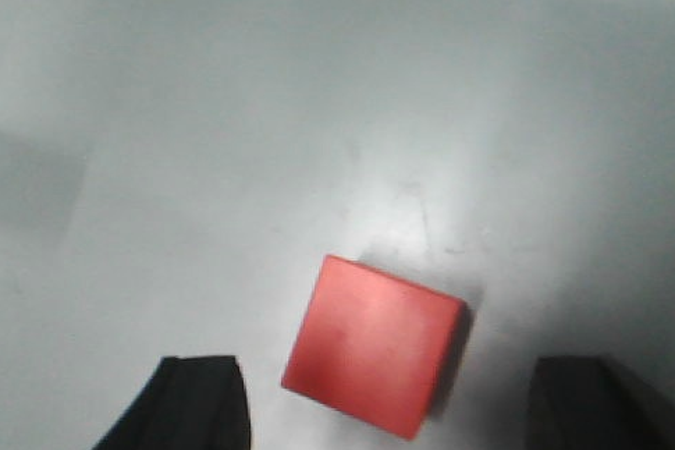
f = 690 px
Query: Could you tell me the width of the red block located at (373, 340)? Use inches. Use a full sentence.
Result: In reality, the red block located at (373, 340) is 1.4 inches wide.
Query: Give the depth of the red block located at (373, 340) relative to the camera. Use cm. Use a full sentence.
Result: Relative to the camera, the red block located at (373, 340) sits at a depth of 16.5 centimetres.
